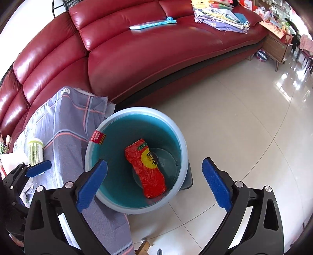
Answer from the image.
1. Identify whichever of the red snack wrapper near (147, 168) and the teal book near (152, 24) lies farther from the camera.
teal book
2. Identify whichever of the teal bucket near (184, 148) and the point at (223, 177) lies farther from the camera.
teal bucket near (184, 148)
3. Identify whichever of the point at (177, 123) and the red leather sofa near (156, 58) lies farther from the camera.
point at (177, 123)
4. Identify whichever of the point at (245, 132) and the point at (176, 37) lies farther from the camera.
point at (245, 132)
5. Identify whichever of the point at (111, 154) and the point at (195, 213) lies farther from the camera.
point at (195, 213)
6. the depth at the point at (128, 166), in mm? Leave out the unit.
419
